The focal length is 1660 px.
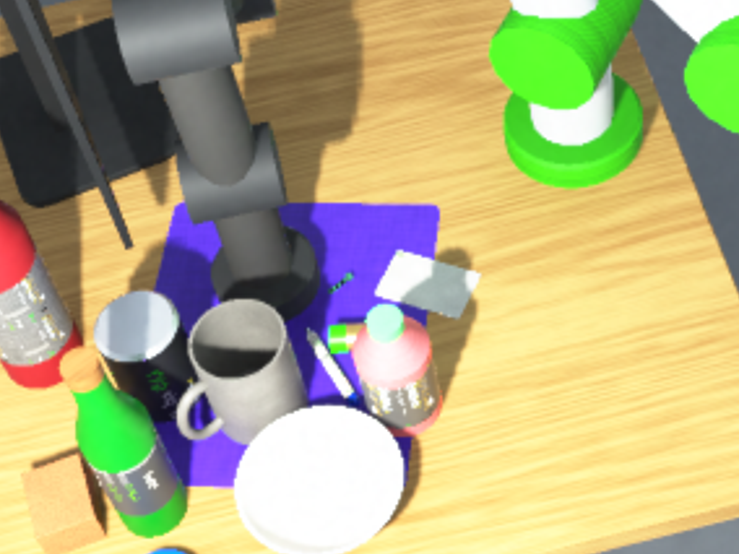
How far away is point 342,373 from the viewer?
4.912 ft

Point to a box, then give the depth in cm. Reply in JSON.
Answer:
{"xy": [63, 505], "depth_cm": 142.2}

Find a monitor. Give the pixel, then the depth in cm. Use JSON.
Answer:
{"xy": [87, 50], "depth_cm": 177.9}

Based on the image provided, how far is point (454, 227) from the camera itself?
1584mm

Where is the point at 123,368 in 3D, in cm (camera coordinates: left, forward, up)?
(20.9, 142.7, -7.7)

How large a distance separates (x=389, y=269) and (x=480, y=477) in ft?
0.79

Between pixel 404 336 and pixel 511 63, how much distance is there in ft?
0.93

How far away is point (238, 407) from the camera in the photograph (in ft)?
4.66

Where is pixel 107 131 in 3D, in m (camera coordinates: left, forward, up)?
(0.266, 1.707, 0.149)

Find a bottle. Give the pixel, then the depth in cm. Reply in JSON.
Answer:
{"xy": [396, 373], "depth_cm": 138.0}

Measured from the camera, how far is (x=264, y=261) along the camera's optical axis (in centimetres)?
150.0

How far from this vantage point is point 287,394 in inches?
56.59

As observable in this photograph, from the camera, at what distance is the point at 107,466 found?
1.34m

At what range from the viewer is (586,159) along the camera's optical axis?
1.56 metres

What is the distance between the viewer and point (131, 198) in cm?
166.3
